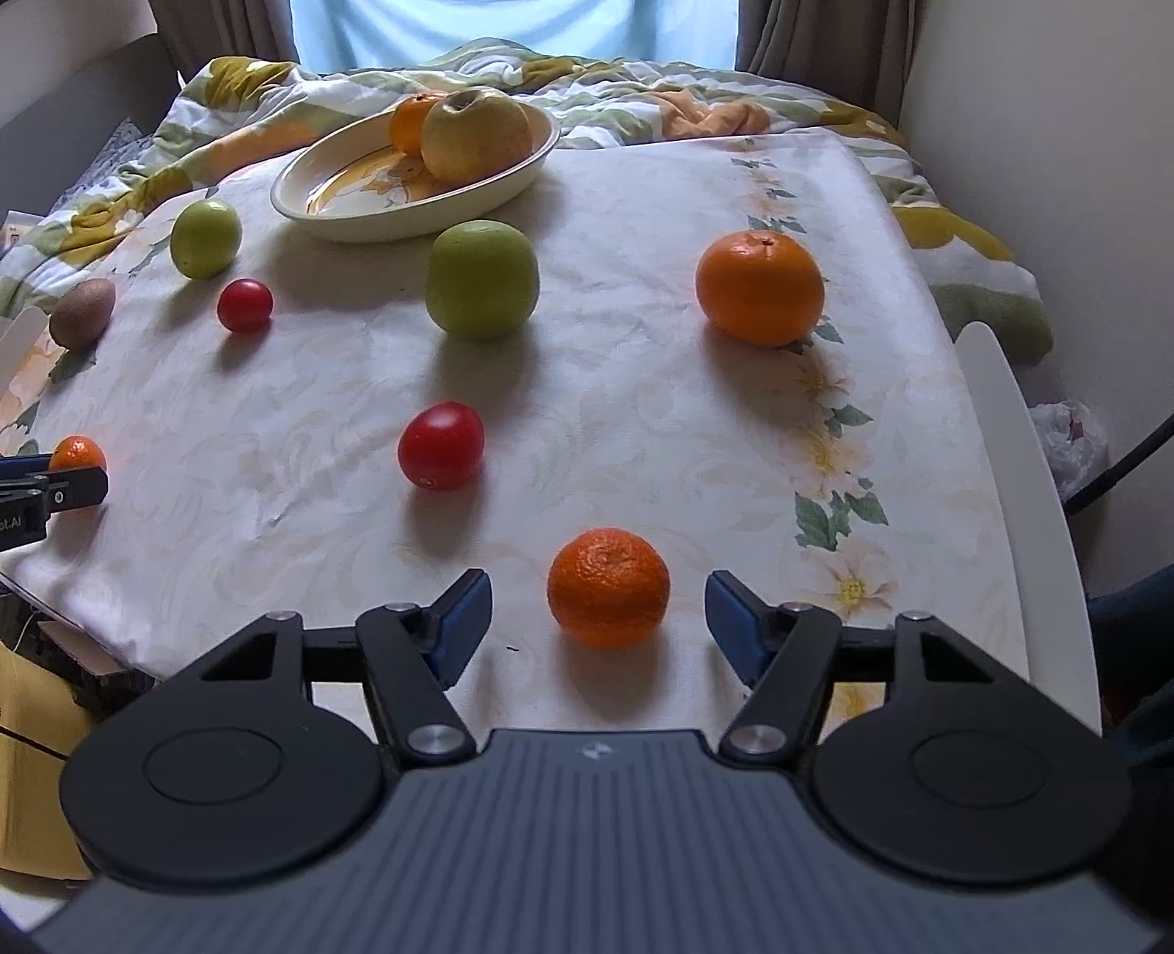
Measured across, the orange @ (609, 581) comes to 3.4 cm.
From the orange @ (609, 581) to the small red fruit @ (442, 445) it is 7.5 cm.
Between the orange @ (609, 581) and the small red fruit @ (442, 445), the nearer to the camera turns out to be the orange.
